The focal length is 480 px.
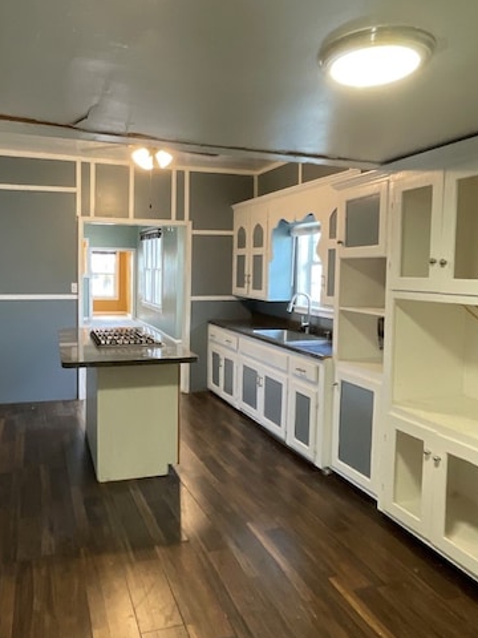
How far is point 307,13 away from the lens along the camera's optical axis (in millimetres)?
1211

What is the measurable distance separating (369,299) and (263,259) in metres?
1.69

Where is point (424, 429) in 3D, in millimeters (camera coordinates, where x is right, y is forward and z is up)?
(953, 2680, -580)

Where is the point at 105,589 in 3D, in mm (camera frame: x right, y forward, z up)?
(-639, 2218, -1271)

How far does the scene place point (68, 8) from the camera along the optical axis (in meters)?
1.13

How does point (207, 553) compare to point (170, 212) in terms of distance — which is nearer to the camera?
point (207, 553)

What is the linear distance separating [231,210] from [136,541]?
4.04 m

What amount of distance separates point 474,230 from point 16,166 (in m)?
4.24

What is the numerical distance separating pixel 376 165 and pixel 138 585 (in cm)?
266

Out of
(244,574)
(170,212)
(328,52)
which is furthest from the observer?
(170,212)

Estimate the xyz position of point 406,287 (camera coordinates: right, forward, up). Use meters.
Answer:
(0.93, 2.84, 0.18)

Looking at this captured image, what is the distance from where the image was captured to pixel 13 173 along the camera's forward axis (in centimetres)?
467

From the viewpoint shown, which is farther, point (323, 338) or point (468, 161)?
point (323, 338)

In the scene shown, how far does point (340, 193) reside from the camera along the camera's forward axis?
11.6 ft

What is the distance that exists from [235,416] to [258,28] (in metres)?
4.06

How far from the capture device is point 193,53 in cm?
142

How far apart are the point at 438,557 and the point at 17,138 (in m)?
4.58

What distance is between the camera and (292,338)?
15.2ft

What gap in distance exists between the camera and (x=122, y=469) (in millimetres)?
3331

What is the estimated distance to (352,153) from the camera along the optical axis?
275 cm

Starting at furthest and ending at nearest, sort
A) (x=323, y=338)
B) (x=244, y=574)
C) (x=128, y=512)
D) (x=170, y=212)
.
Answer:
(x=170, y=212) > (x=323, y=338) > (x=128, y=512) > (x=244, y=574)

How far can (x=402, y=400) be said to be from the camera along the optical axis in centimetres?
297
